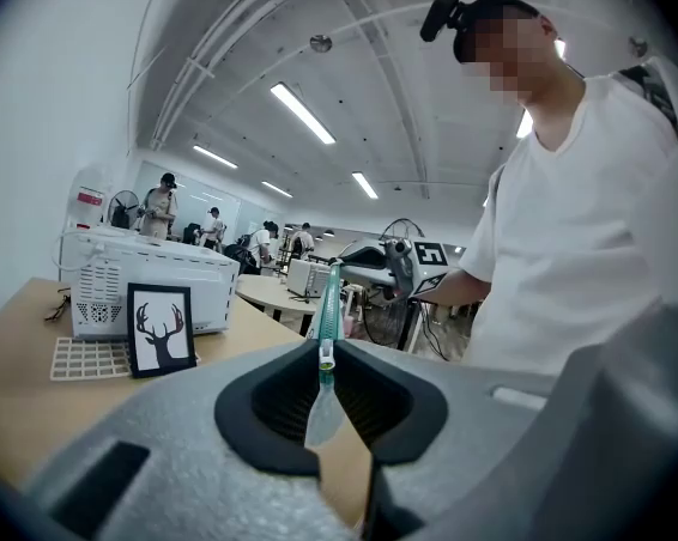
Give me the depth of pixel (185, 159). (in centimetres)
333.8 cm.
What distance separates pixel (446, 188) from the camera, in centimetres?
409.0 cm.
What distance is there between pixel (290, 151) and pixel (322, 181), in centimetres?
172.5 cm.
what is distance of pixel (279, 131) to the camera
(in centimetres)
327.0 cm.
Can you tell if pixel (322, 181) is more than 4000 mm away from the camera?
Yes.
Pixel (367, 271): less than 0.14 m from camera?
No.
